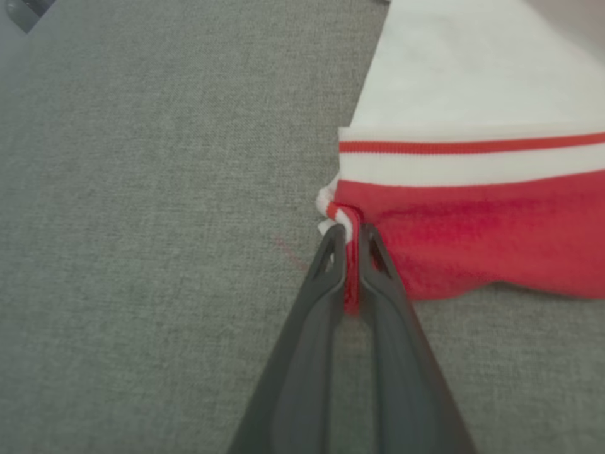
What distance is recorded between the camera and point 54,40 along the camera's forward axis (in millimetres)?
210

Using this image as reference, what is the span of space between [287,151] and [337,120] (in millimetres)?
23

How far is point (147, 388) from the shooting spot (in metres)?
0.104

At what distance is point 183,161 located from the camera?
13.1cm

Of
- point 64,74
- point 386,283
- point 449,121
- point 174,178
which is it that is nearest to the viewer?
point 386,283

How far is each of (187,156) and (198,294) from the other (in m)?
0.058

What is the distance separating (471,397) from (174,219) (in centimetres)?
11.5

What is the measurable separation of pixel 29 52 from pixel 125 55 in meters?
0.101

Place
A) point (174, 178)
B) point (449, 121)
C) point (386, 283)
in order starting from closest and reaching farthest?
point (386, 283)
point (449, 121)
point (174, 178)

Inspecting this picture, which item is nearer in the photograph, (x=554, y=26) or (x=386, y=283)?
(x=386, y=283)

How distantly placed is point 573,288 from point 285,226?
9.2 centimetres

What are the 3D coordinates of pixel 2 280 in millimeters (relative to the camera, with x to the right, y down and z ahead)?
(-122, 22, 135)

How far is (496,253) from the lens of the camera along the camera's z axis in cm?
8.6

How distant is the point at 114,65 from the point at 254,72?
87 millimetres

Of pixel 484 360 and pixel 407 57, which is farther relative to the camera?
pixel 407 57

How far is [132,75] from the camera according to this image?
0.164 metres

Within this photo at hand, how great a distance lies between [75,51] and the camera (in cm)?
19.2

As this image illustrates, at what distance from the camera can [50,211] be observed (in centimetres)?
14.1

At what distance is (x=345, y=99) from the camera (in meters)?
0.122

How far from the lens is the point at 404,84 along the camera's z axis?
0.387ft

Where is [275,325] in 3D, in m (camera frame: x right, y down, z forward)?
(-0.008, 0.031, 0.100)

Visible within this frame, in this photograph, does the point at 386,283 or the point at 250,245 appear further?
the point at 250,245

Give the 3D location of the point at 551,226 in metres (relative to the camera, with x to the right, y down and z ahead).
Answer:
(0.077, 0.000, 0.084)
